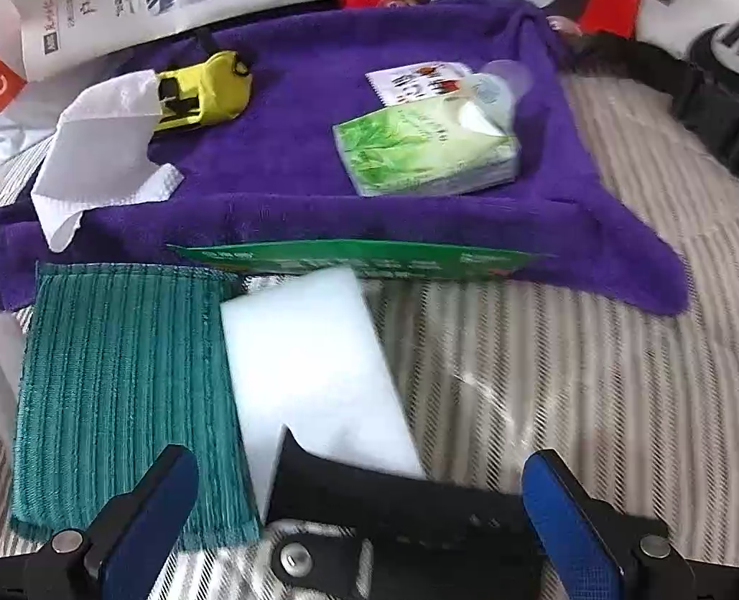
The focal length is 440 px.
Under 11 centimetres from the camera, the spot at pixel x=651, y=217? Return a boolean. false
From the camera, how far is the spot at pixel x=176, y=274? 16.0 centimetres
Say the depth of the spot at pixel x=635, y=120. 22.9 centimetres
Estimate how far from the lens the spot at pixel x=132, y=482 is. 11.5 centimetres
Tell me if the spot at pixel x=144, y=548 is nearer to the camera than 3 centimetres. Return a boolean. false
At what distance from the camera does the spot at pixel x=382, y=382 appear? 13.2 centimetres
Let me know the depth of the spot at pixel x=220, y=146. 25.1 centimetres
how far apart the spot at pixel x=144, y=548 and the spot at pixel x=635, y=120 31.6 centimetres
